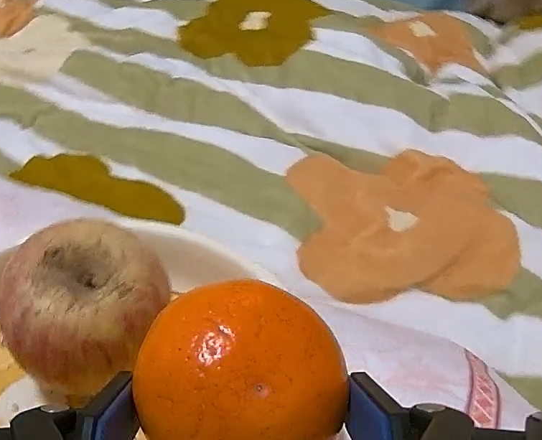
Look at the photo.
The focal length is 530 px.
Q1. Report the depth value at the spot at pixel column 97, row 166. (Unit: m) Use a full sentence.
A1. The estimated depth of the spot at pixel column 97, row 166 from the camera is 0.638 metres.

Q2. Is the gap between the camera and the spot at pixel column 398, row 124 smaller than 0.4 metres?
A2. no

Q3. Could you check if the spot at pixel column 430, row 199 is closer to the camera than 0.39 metres?
A3. no

Q4. Depth to the spot at pixel column 321, row 238, please. (Unit: m) Use a full sentence.
A4. The z-distance from the camera to the spot at pixel column 321, row 238 is 0.556 metres.

Q5. Would you say the spot at pixel column 415, row 348 lies more than 0.51 metres from where the camera is?
A5. no

Q6. How far away from the viewer does the spot at pixel column 369, row 288 sit? (Unit: m) Use a full sentence.
A6. The range from the camera to the spot at pixel column 369, row 288 is 0.518 metres.

Q7. How far does the spot at pixel column 515, row 131 lie from the point of view of this shot? (Unit: m) Use a full sentence.
A7. The estimated depth of the spot at pixel column 515, row 131 from the camera is 0.655 metres.

